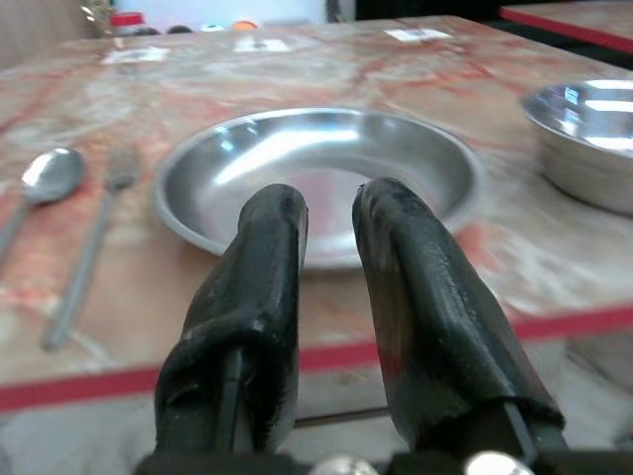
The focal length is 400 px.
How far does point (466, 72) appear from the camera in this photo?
20.14 inches

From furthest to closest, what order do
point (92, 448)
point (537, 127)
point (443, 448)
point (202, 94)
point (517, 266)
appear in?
point (92, 448) → point (202, 94) → point (537, 127) → point (517, 266) → point (443, 448)

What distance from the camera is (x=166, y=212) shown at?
0.698 feet

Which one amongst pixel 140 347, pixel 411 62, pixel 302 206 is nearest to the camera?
pixel 302 206

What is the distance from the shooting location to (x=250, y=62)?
59.2 cm

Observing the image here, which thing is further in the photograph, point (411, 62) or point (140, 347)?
point (411, 62)

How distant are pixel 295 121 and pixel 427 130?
0.099 m

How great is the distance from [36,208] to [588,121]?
1.285ft

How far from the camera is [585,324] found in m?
0.182

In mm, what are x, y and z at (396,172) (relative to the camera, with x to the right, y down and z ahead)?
(55, -40, 272)

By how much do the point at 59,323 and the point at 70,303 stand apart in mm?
13

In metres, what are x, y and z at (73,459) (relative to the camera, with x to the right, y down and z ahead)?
(-0.524, 0.493, 0.853)

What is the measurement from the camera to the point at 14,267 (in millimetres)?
215

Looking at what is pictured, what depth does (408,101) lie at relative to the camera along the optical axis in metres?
0.422

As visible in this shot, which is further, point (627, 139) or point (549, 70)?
point (549, 70)

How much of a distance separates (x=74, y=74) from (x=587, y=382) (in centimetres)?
126.7

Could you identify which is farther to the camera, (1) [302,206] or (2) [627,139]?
(2) [627,139]

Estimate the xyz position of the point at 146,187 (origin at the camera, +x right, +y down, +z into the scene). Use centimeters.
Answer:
(-11.7, -3.1, 27.5)

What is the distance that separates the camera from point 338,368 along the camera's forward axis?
0.166 metres

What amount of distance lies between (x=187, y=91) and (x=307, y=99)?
0.503 feet

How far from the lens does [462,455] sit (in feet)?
0.229

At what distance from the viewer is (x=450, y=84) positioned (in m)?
0.469
